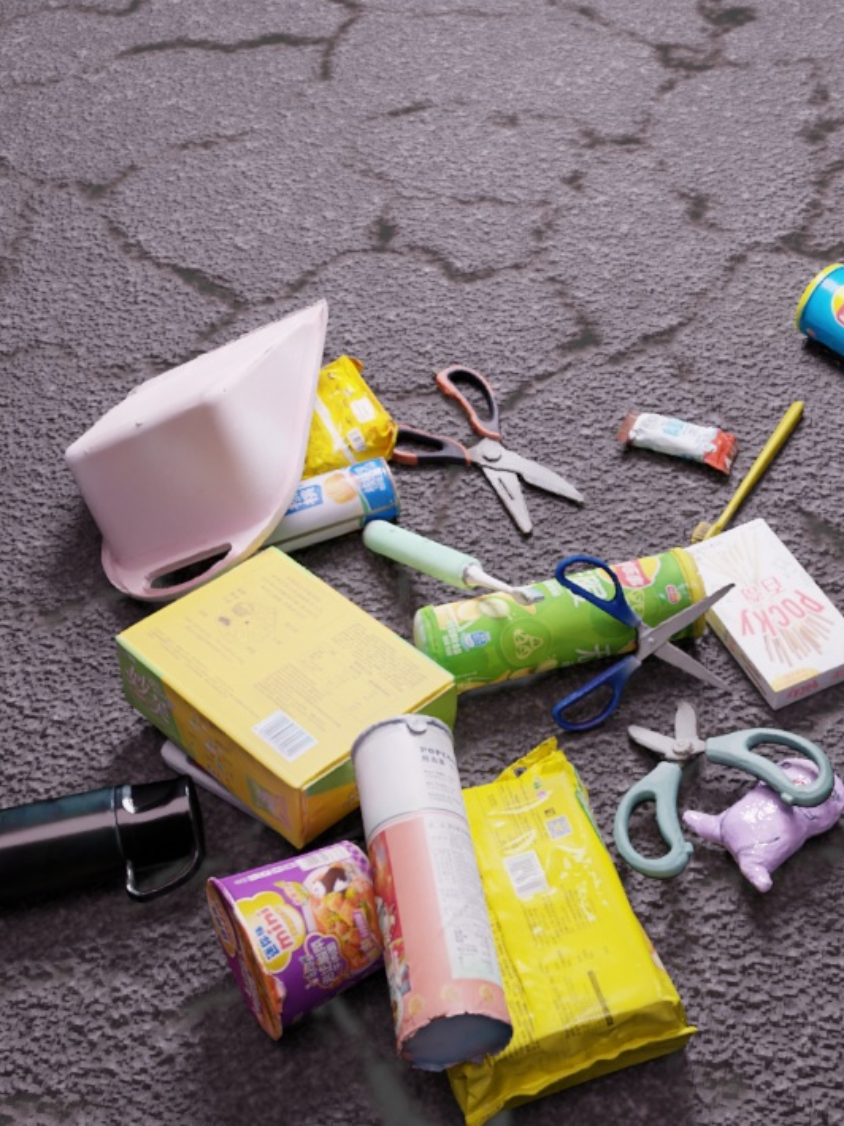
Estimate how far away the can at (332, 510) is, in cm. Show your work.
Opposite edges: (266, 543), (399, 502)
True size across the line of sight ~ 11.7 cm
Apparent size = sqrt((399 - 266)**2 + (543 - 502)**2) = 139 px
Focal length ~ 1460 px
Distance from the camera = focal length * true size / apparent size = 1460 * 11.7 / 139 = 122.9 cm
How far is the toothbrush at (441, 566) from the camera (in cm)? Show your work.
Opposite edges: (362, 530), (539, 602)
True size across the line of sight ~ 14.9 cm
Apparent size = sqrt((539 - 362)**2 + (602 - 530)**2) = 191 px
Distance from the camera = focal length * true size / apparent size = 1460 * 14.9 / 191 = 113.9 cm
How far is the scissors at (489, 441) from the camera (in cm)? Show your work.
Opposite edges: (398, 427), (583, 501)
True size across the line of sight ~ 17.6 cm
Apparent size = sqrt((583 - 398)**2 + (501 - 427)**2) = 199 px
Distance from the camera = focal length * true size / apparent size = 1460 * 17.6 / 199 = 129.1 cm
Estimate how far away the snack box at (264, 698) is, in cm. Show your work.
Opposite edges: (133, 624), (351, 812)
True size across the line of sight ~ 21.3 cm
Apparent size = sqrt((351 - 133)**2 + (812 - 624)**2) = 288 px
Distance from the camera = focal length * true size / apparent size = 1460 * 21.3 / 288 = 108.0 cm
